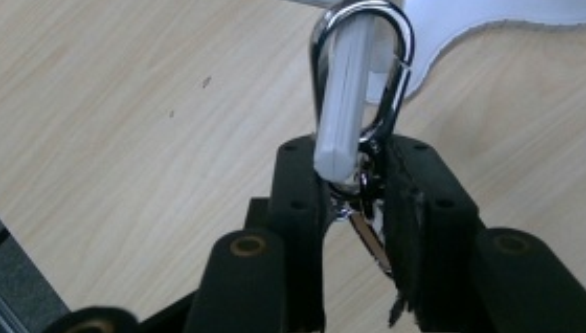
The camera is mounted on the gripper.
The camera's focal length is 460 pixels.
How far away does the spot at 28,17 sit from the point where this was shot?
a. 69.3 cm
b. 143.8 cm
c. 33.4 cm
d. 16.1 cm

c

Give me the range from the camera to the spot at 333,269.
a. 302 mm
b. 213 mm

a

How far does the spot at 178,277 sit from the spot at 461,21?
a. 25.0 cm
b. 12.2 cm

a

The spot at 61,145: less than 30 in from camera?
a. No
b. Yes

b

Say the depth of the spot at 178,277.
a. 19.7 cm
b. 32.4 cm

b

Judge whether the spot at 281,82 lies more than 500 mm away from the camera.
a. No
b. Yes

a

